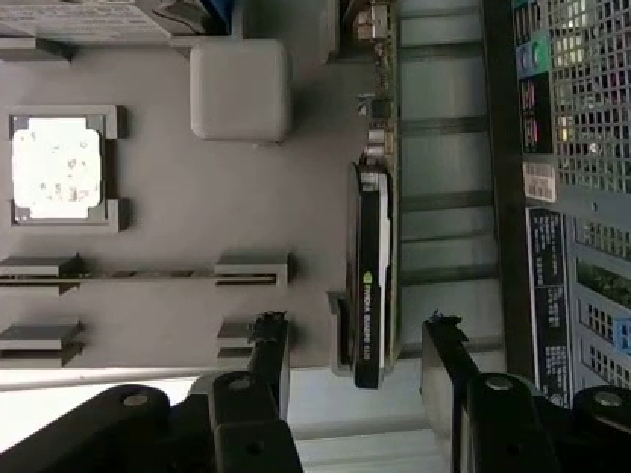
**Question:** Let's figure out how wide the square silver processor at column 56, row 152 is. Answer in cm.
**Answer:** Looks like 4.4 cm.

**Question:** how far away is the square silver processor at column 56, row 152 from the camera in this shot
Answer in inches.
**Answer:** Approximately 11.6 in.

